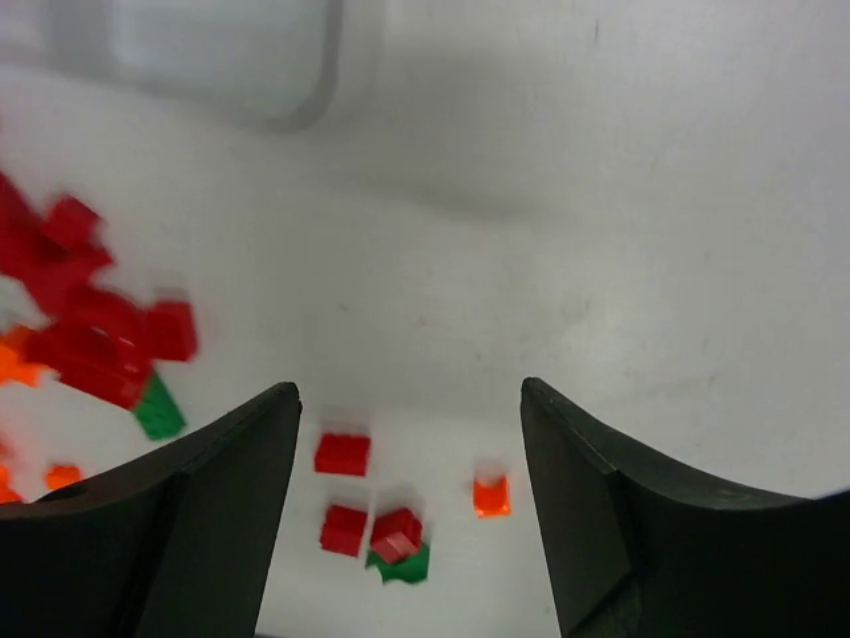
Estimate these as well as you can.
- For a robot that picked up the green lego at x=157, y=415, which way would it carry it to reach the red lego at x=343, y=528, left or right in the frame?
- Right.
- Is the red lego at x=343, y=528 too wide to go between the gripper's fingers at their full opening of 0.05 metres? Return a boolean.
- False
- With respect to the picture, does the green lego at x=157, y=415 head down or up to reach the red lego at x=343, y=528?
- Down.
